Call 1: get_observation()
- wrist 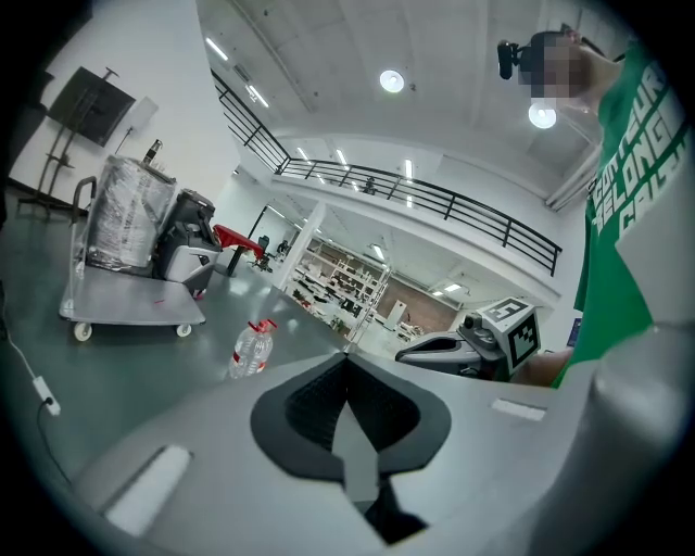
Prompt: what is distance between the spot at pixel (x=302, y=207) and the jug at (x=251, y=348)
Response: About 609 cm.

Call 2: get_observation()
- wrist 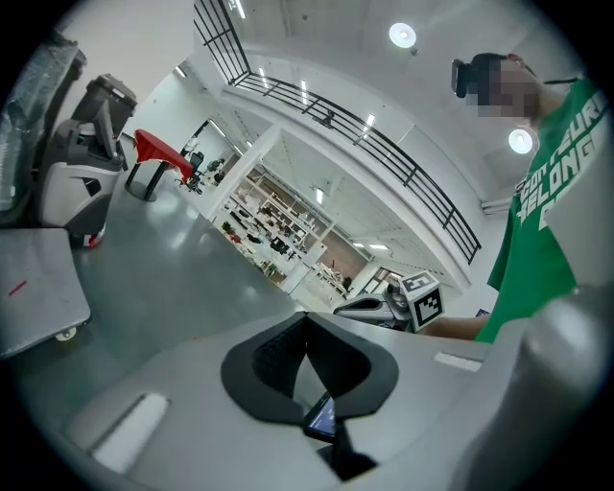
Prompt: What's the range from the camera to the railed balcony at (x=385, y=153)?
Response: About 251 cm.

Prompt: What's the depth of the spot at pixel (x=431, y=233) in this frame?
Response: About 225 cm.

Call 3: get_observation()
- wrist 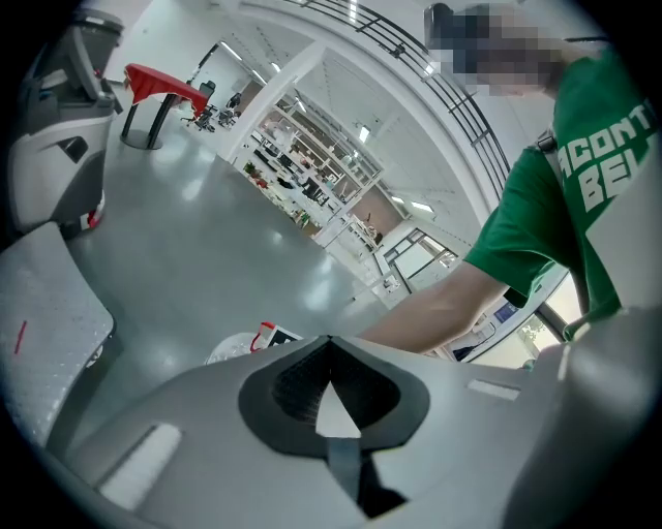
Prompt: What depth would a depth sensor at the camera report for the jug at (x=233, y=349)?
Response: About 39 cm.

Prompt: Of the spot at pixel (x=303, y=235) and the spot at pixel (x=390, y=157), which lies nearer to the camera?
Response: The spot at pixel (x=303, y=235).

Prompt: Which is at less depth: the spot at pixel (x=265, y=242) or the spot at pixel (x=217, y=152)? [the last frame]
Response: The spot at pixel (x=265, y=242).

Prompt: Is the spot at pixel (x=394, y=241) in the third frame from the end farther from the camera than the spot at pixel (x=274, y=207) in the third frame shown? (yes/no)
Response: Yes.

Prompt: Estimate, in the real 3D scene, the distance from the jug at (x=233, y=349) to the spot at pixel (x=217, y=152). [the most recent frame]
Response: About 295 cm.

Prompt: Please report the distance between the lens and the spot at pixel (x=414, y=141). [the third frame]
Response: About 231 cm.

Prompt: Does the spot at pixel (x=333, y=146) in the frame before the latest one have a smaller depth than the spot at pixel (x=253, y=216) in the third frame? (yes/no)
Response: No.

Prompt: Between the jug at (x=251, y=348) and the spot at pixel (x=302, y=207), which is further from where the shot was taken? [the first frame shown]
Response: The spot at pixel (x=302, y=207).

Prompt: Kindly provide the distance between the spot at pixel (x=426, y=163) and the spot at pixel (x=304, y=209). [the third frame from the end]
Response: About 472 cm.

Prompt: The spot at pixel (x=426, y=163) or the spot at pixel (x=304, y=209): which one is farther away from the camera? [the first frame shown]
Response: The spot at pixel (x=304, y=209).

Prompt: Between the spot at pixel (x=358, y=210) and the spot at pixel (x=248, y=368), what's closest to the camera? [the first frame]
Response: The spot at pixel (x=248, y=368).

